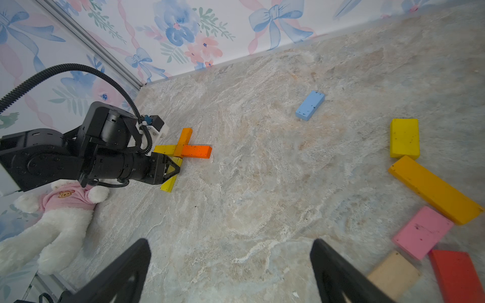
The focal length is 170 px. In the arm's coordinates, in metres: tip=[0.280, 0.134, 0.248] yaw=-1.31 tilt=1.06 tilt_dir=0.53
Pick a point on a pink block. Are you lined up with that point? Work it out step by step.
Pink block: at (421, 231)
Where the gripper would land, going straight down: (293, 256)
Gap right in the picture ≈ 0.167 m
Gap up in the picture ≈ 0.027 m
Picture right, in the arm's axes = (cos(yaw), sin(yaw)) = (cos(-1.31), sin(-1.31)) = (0.258, -0.966)
Picture up, in the arm's axes = (-sin(yaw), cos(yaw)) = (0.966, 0.258)
Move = gap right * picture right + gap up * picture up = 0.167 * (0.258, -0.966) + 0.027 * (0.966, 0.258) = (0.069, -0.154) m
Target = tip + move = (0.280, 0.134) + (0.069, -0.154) = (0.349, -0.020) m
Distance to move = sqrt(0.069^2 + (-0.154)^2) = 0.169 m
Lined up (within 0.02 m)? 0.169 >= 0.02, so no
